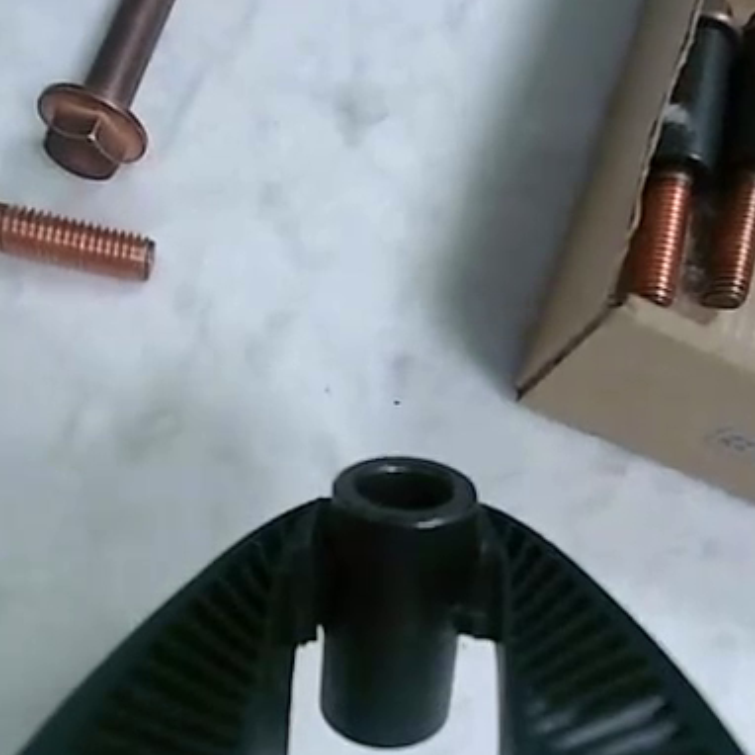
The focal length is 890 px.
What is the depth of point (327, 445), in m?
0.177
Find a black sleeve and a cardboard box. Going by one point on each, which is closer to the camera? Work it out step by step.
Black sleeve: pixel (394, 623), depth ≈ 12.1 cm
Cardboard box: pixel (750, 423), depth ≈ 15.4 cm
Compare the depths: 12.1 < 15.4
Answer: black sleeve
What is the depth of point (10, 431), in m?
0.166
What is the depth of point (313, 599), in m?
0.122
